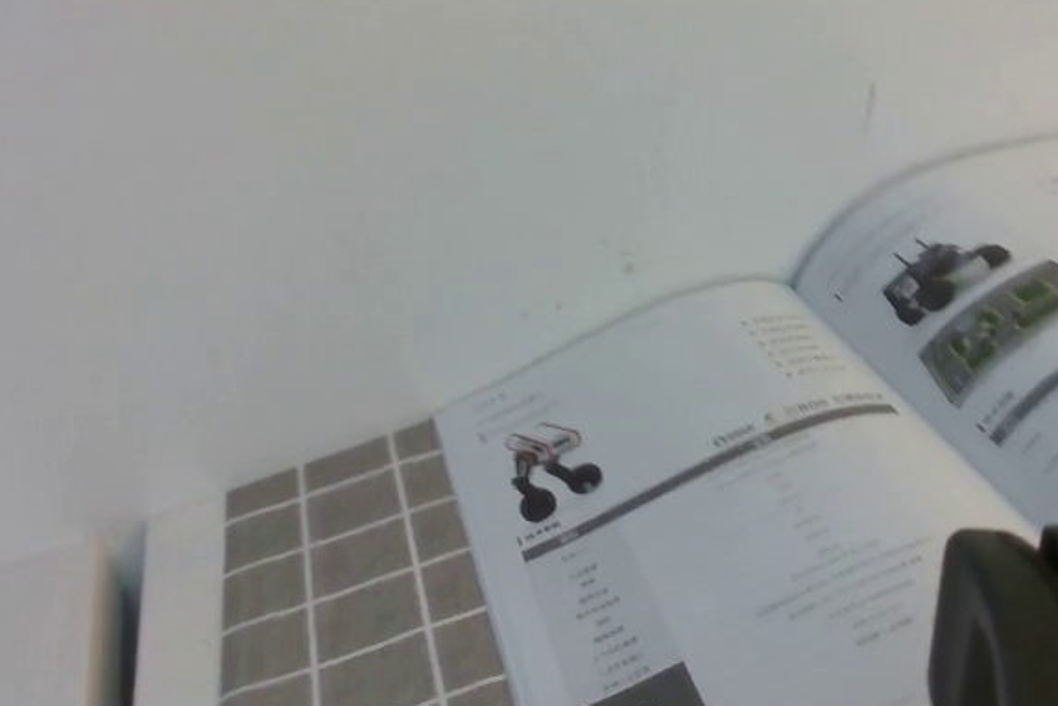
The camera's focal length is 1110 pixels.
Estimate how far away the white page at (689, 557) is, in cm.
47.3
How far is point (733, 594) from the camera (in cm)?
44.5
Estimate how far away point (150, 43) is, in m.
0.451
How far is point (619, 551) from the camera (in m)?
0.485
